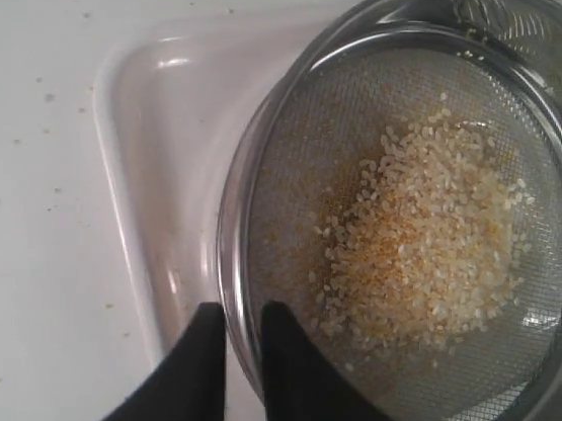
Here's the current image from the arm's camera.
Is the sieve on the gripper's right or left side? Answer in a sentence. In the photo, the sieve is found to the right of the gripper.
What vertical jog, in the gripper's own frame, puts the fingertips in line with the sieve? No need to be exact. Answer in a sentence. Measured in the wrist cam image, the sieve's vertical distance from the end effector's aim line is 60 millimeters up.
What's the remaining forward stroke to the sieve? No need to be exact. Answer in a sentence. Counting only the direction the gripper points, the sieve is ahead of the jaw tips by 137 millimeters.
